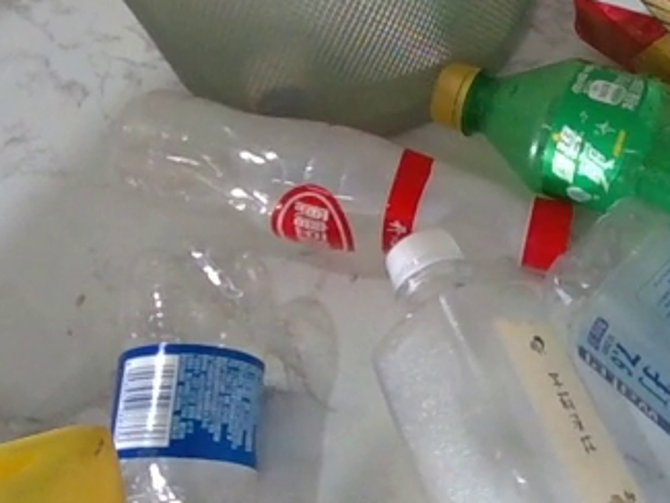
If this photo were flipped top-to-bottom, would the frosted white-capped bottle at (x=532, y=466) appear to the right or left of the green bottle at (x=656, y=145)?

Left

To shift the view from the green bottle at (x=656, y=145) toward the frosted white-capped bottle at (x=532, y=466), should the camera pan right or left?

Left

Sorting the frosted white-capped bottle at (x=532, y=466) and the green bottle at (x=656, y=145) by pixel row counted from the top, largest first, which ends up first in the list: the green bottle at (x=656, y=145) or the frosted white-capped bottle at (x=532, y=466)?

The frosted white-capped bottle

